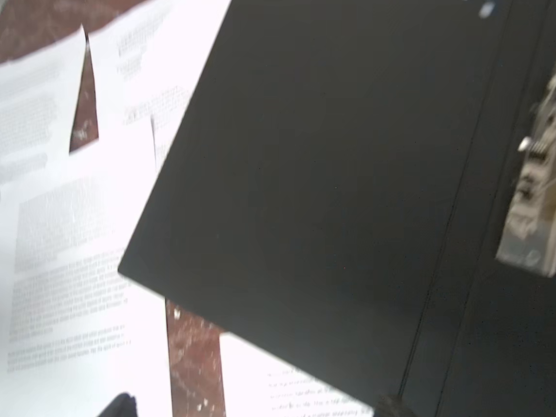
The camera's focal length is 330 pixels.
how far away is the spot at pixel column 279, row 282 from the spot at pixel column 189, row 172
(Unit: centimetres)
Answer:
~12.5 centimeters
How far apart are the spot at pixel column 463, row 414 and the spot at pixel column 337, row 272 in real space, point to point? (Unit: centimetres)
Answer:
~9.9 centimeters
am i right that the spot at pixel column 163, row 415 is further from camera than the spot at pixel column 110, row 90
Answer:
No
